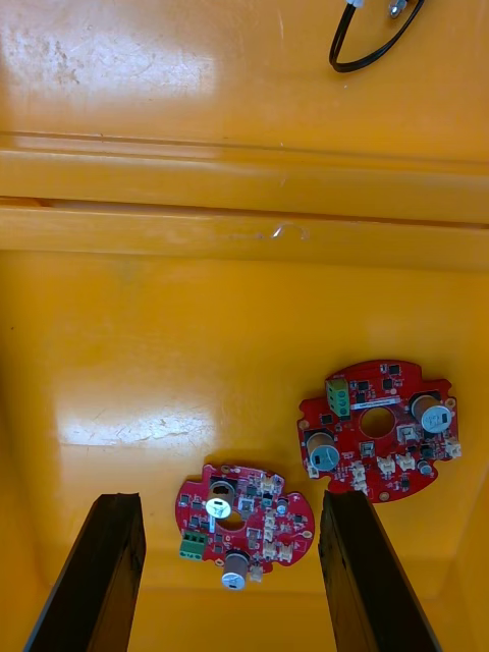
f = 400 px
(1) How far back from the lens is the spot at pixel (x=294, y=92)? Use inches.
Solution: 6.8 in
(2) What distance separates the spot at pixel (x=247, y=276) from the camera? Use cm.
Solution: 20.4 cm
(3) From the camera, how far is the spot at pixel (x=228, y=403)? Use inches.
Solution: 9.1 in
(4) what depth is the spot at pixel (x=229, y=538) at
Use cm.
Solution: 26.2 cm
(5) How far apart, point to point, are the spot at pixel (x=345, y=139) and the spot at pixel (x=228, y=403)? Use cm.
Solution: 15.1 cm
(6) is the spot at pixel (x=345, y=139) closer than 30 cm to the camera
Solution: yes
